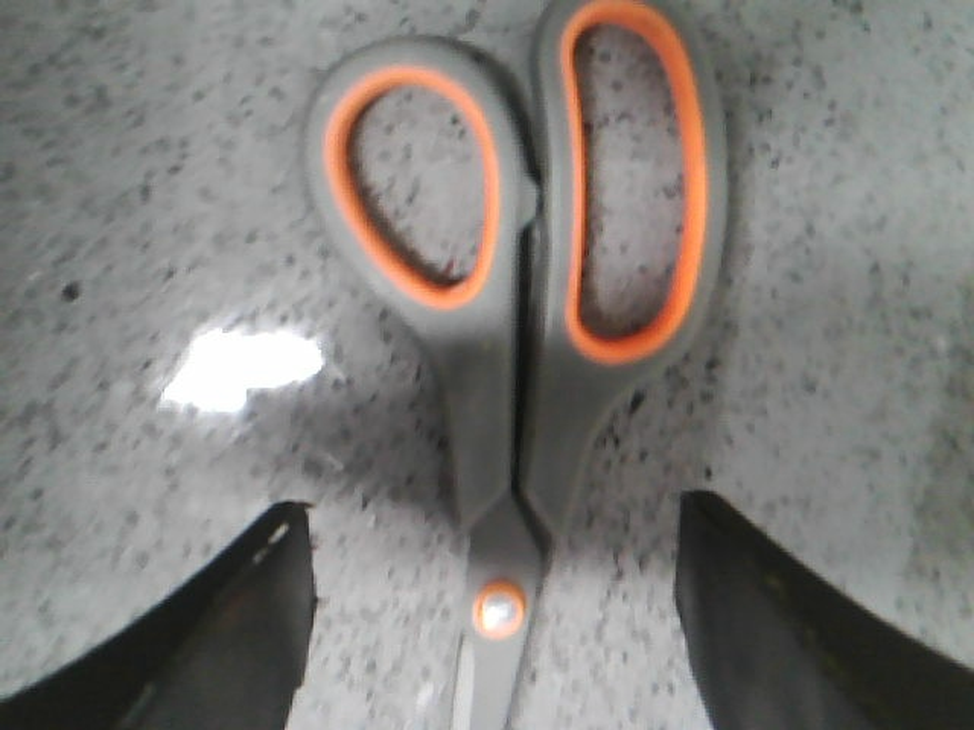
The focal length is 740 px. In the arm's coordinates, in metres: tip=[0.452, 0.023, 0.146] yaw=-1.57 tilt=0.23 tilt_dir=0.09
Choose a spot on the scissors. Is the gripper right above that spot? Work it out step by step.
Scissors: pixel (528, 379)
Spot straight below the gripper: (498, 486)
Error right in the image ≈ 0.007 m
Error up in the image ≈ 0.021 m
Image right, in the arm's axes = (cos(yaw), sin(yaw)) = (cos(-1.57), sin(-1.57)) = (0.001, -1.000)
Image up, in the arm's axes = (-sin(yaw), cos(yaw)) = (1.000, 0.001)
Move = error right × image right + error up × image up = 0.007 × (0.001, -1.000) + 0.021 × (1.000, 0.001) = (0.021, -0.007) m
Target = tip + move = (0.452, 0.023) + (0.021, -0.007) = (0.473, 0.016) m
Distance to move = √(0.021² + (-0.007)²) = 0.022 m
Lined up (within 0.02 m)? 0.022 ≥ 0.02, so no
